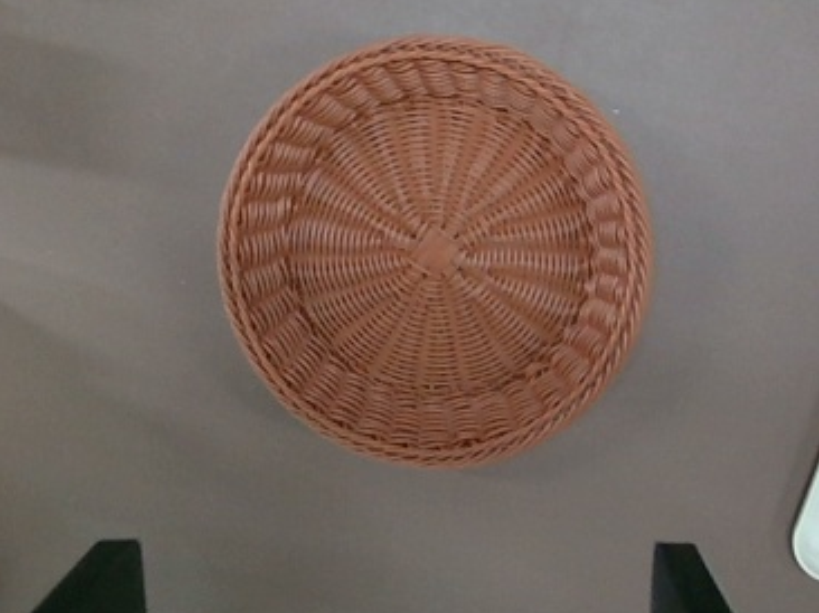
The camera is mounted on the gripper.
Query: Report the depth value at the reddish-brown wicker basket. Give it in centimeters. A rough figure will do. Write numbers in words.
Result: Sixty-two centimetres
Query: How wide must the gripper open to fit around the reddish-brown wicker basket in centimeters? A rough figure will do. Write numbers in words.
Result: Twenty-nine centimetres
